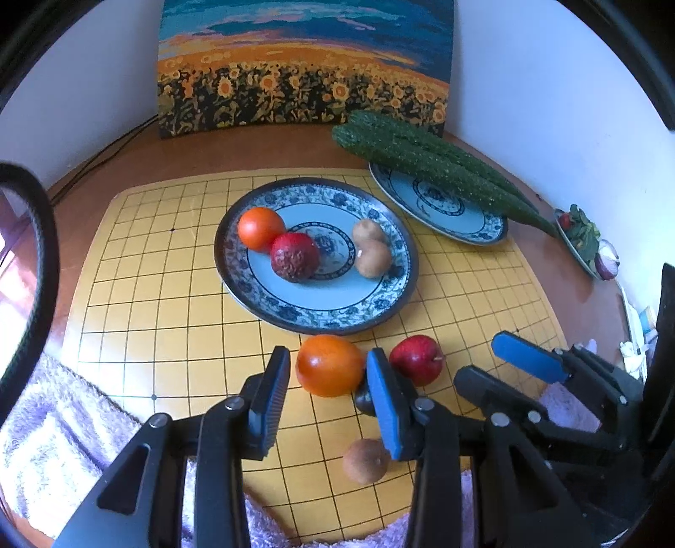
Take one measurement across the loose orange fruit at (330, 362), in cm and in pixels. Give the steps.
Actual span ≈ 3.2 cm
Endpoints: (324, 398), (335, 335)
Span in the image = √((335 - 324)² + (398 - 335)²) = 64 px
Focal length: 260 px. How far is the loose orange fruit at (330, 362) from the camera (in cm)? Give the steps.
Depth = focal length × actual span / span in the image = 260 × 3.2 / 64 = 13.0 cm
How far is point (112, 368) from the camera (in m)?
0.119
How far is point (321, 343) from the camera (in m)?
0.125
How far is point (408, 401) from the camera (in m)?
0.079
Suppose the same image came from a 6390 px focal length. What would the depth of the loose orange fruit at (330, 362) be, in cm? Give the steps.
Depth = focal length × actual span / span in the image = 6390 × 3.2 / 64 = 319.5 cm
